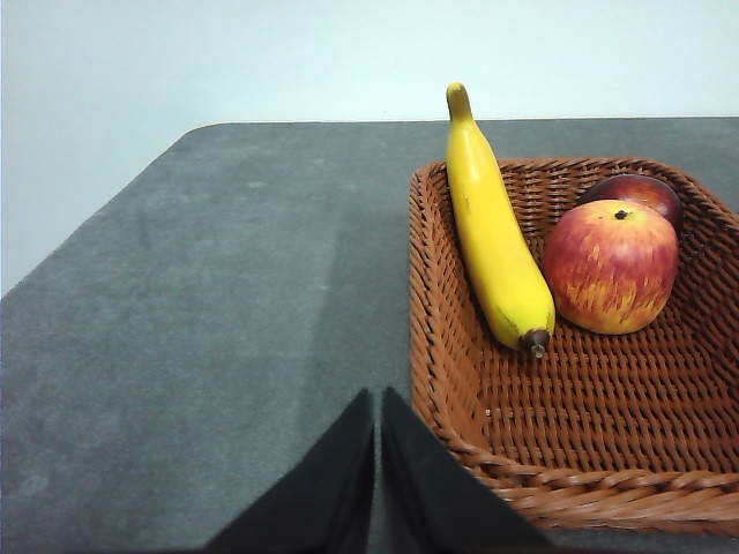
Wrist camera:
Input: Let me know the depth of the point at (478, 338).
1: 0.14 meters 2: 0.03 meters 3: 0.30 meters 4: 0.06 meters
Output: 3
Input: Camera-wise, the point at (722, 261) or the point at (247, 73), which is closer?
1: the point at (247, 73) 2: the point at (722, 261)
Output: 2
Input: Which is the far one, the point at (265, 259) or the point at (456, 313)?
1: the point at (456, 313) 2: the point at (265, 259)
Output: 2
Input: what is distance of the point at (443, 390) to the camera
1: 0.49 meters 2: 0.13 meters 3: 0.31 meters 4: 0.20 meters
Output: 4
